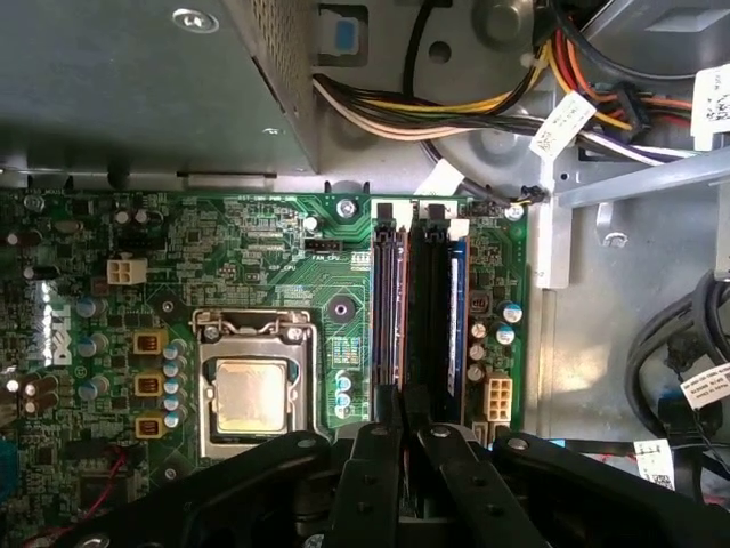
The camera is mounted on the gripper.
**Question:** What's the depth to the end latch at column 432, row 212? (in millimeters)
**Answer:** 178 mm.

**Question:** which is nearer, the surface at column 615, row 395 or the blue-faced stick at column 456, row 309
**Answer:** The blue-faced stick at column 456, row 309.

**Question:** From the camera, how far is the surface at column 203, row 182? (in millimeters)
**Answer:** 194 mm.

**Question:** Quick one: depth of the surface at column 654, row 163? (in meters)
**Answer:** 0.177 m.

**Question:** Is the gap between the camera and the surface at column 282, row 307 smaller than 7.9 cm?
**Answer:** No.

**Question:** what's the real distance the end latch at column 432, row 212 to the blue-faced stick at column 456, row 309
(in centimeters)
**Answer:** 3.9 cm.

